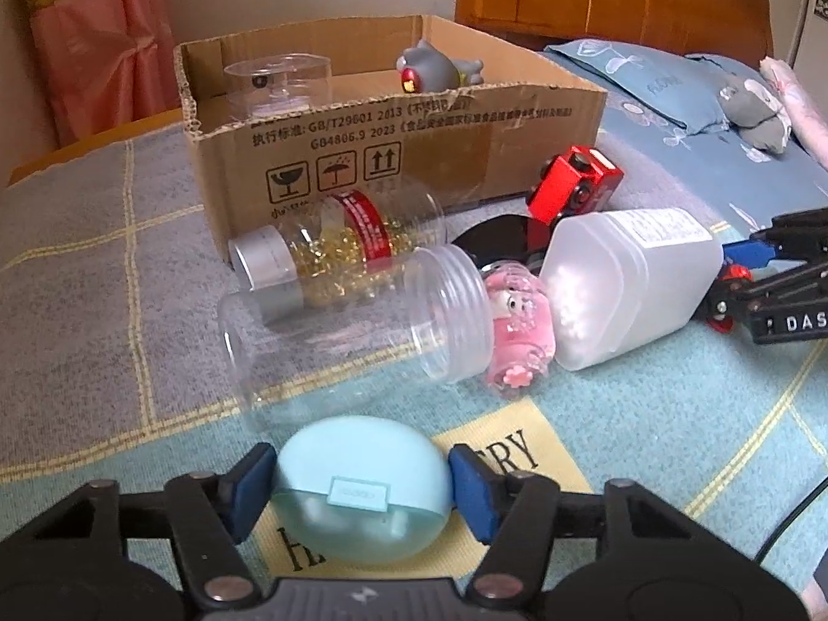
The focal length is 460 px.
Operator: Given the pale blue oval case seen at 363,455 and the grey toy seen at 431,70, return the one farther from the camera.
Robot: The more distant is the grey toy.
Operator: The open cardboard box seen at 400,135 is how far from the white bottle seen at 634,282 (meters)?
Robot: Close to 0.127 m.
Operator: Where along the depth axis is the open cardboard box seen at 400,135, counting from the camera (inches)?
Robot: 8.1 in from the camera.
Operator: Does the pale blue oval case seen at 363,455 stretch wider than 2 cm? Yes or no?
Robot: Yes.
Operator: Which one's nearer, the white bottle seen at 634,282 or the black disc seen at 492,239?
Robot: It's the white bottle.
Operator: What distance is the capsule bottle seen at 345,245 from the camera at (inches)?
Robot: The depth is 7.3 in.
